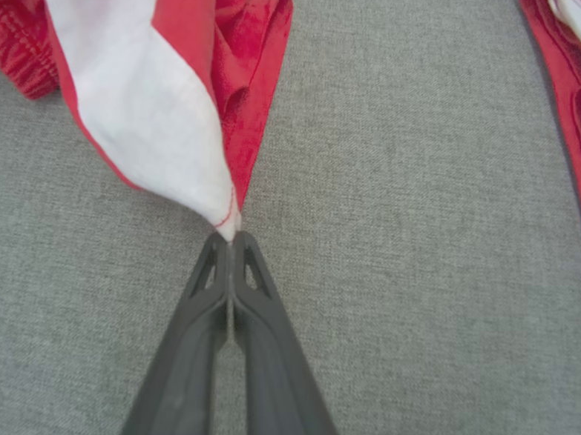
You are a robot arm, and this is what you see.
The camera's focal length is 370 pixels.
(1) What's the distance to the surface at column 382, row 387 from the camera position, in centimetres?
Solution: About 12.2 centimetres
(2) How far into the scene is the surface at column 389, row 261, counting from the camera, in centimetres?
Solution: About 13.4 centimetres
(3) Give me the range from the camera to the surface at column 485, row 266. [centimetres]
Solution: About 13.8 centimetres
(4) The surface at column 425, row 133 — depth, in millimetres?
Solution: About 153 millimetres
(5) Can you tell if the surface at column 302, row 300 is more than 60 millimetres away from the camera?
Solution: Yes
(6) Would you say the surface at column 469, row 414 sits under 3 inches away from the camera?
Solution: No
